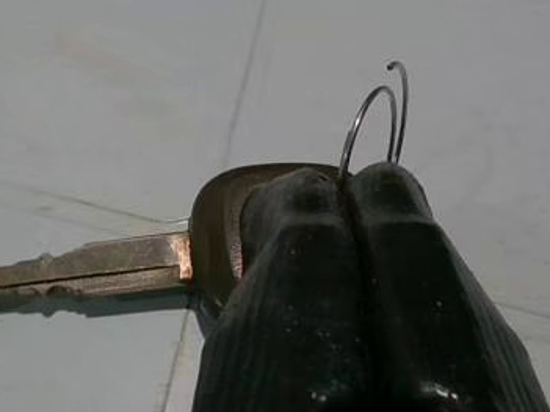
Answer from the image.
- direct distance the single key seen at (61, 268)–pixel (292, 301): 65 mm
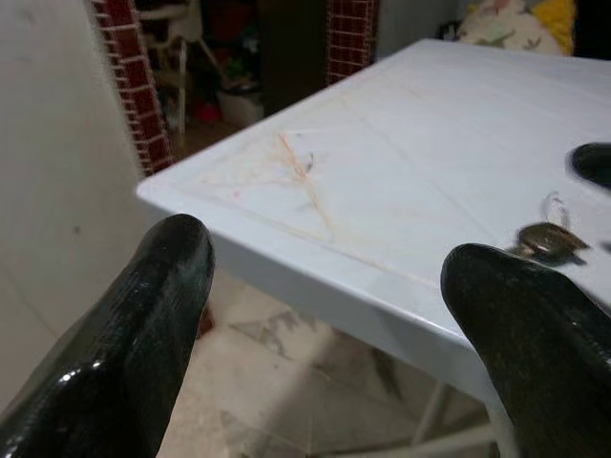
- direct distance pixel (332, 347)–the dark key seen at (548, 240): 809 mm
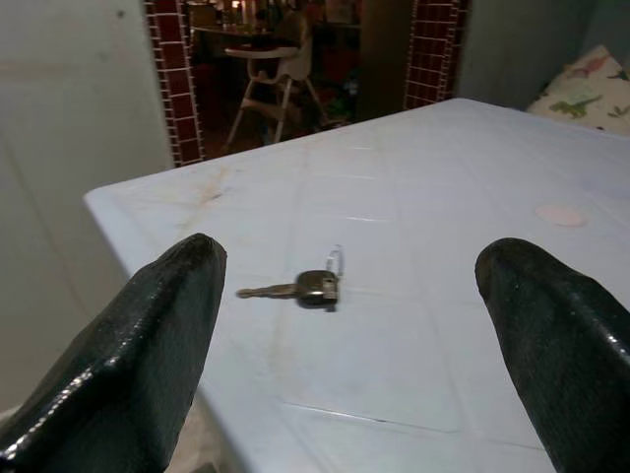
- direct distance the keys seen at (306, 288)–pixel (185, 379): 231 mm
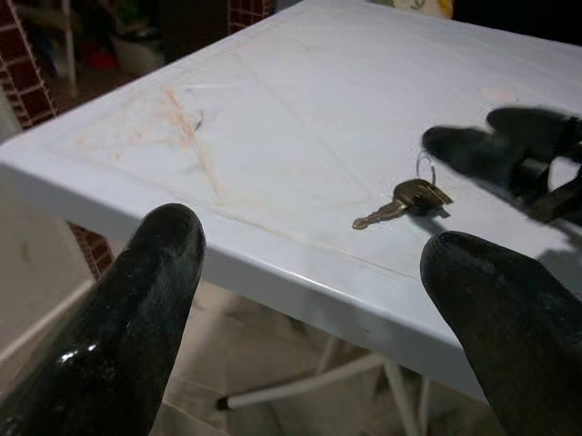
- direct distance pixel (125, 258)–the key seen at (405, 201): 232 mm
